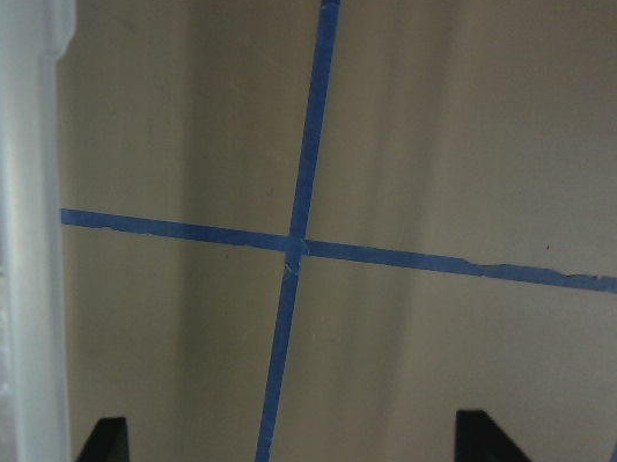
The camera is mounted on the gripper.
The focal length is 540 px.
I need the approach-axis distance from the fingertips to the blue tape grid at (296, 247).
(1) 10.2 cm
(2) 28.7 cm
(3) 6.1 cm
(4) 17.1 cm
4
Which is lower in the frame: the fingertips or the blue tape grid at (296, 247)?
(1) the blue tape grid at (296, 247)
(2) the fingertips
2
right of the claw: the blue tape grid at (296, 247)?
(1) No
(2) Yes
2
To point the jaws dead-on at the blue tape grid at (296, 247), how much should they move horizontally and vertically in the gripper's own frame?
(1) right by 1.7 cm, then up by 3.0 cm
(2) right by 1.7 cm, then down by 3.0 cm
1
